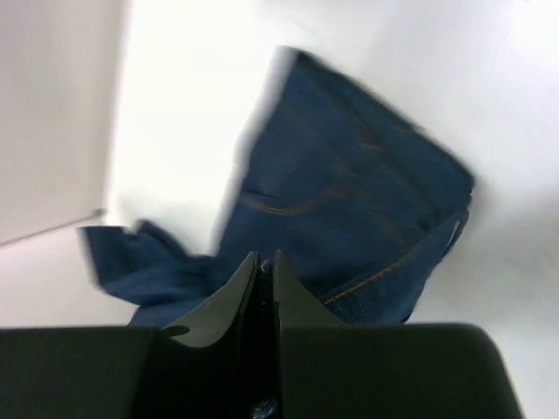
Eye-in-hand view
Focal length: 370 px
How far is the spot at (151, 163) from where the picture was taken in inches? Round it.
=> 23 inches
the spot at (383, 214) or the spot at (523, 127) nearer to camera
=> The spot at (523, 127)
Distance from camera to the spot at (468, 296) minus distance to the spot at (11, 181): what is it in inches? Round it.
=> -16 inches
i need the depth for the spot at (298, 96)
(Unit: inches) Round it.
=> 12 inches
